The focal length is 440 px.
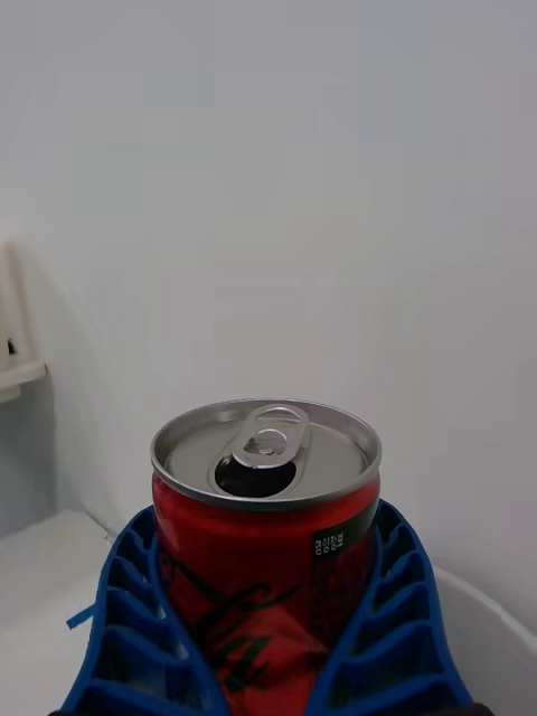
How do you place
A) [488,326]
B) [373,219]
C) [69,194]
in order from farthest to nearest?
1. [69,194]
2. [373,219]
3. [488,326]

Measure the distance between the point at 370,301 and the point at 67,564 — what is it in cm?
60.1

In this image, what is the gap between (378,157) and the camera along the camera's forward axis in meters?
0.238

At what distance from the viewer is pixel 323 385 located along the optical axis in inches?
11.86

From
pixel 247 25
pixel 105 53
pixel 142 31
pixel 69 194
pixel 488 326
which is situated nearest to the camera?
pixel 488 326

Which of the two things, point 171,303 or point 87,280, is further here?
point 87,280

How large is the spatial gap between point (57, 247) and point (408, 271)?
0.426 metres

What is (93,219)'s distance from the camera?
1.456ft

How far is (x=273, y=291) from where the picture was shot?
31.1cm

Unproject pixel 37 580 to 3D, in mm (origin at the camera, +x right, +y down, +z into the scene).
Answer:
(-322, 310, 609)

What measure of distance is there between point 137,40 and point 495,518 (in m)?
0.418

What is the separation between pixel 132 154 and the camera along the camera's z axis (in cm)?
37.9

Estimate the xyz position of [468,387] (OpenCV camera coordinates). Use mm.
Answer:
(108, 15, 234)

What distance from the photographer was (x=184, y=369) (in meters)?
0.404

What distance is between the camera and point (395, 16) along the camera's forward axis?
216 millimetres

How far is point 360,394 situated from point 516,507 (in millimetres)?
105

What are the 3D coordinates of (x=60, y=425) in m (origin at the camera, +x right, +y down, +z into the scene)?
(-0.301, 0.097, 0.638)

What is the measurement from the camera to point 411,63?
216 millimetres

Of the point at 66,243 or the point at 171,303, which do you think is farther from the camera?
the point at 66,243

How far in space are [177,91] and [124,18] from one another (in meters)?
0.083

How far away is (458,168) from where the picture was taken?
0.213 m

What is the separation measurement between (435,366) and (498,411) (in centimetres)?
3.9

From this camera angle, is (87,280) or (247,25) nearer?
(247,25)
